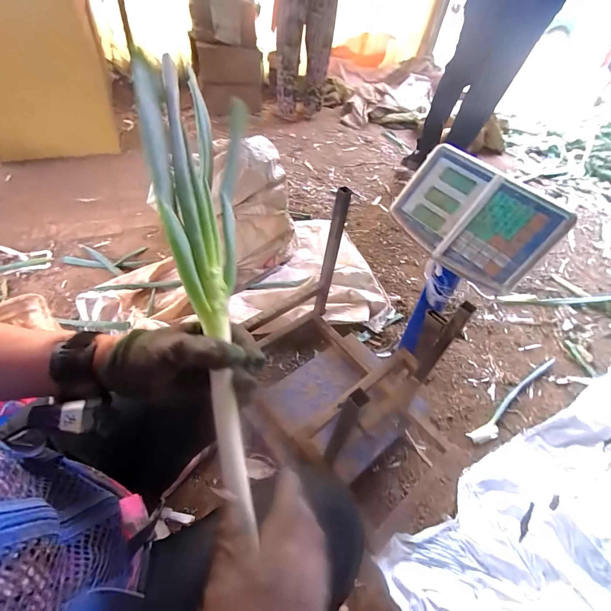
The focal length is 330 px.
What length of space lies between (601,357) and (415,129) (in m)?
1.854

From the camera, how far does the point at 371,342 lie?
109.1cm

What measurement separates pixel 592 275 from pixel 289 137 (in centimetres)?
177.0

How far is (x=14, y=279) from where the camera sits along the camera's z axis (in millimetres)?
1129

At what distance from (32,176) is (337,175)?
1.507 metres

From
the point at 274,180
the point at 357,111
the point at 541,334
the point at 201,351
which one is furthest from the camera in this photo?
the point at 357,111

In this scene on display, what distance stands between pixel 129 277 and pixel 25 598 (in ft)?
3.673

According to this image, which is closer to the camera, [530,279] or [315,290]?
[315,290]

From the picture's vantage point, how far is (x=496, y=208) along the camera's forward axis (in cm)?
50.3

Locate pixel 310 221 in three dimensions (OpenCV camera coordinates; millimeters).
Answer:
(24, -375, 1459)

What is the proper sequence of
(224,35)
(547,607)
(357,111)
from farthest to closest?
(357,111), (224,35), (547,607)

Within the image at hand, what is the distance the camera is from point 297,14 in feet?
6.628

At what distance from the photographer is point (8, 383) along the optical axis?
1.008 feet

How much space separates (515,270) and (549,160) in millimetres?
2340

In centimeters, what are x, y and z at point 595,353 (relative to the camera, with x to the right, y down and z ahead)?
(102.5, 17.1, 116.3)

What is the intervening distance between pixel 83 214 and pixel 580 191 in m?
2.659

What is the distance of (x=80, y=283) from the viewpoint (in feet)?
3.774

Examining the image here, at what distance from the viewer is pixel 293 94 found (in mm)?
2130

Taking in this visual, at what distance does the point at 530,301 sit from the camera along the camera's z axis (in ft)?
4.209

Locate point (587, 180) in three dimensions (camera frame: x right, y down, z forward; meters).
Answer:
(1.811, -0.800, 2.110)

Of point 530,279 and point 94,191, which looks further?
point 94,191

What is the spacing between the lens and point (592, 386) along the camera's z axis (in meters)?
1.068
